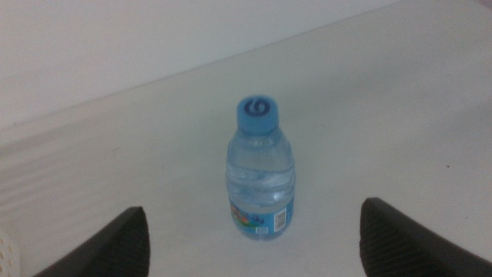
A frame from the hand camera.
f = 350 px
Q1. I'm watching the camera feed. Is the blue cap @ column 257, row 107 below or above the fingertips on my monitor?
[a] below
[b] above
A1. b

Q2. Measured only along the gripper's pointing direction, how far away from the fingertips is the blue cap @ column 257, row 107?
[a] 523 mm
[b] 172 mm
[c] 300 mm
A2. b

